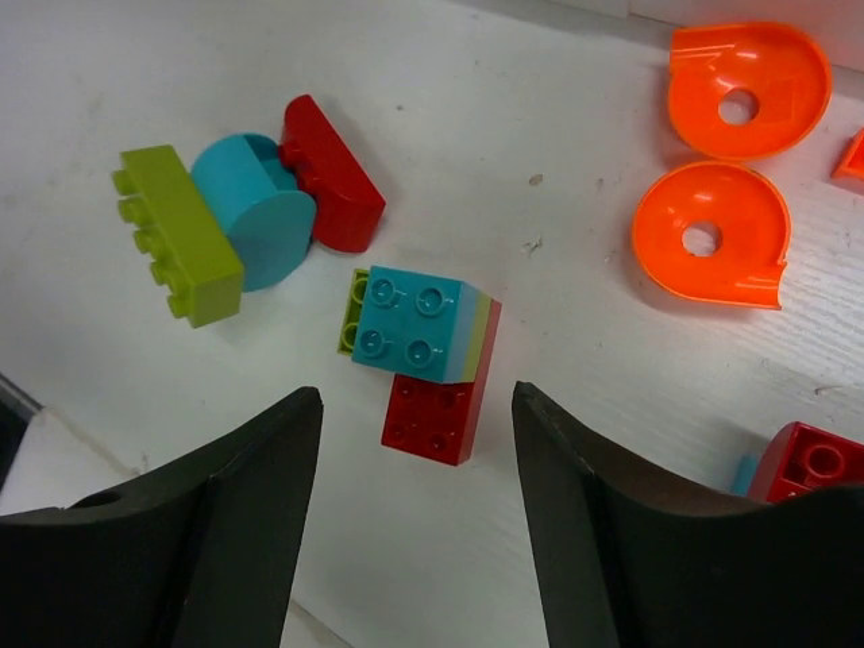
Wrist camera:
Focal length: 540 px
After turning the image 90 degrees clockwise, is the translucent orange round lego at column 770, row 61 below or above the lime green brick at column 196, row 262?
below
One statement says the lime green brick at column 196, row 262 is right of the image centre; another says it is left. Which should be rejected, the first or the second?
the first
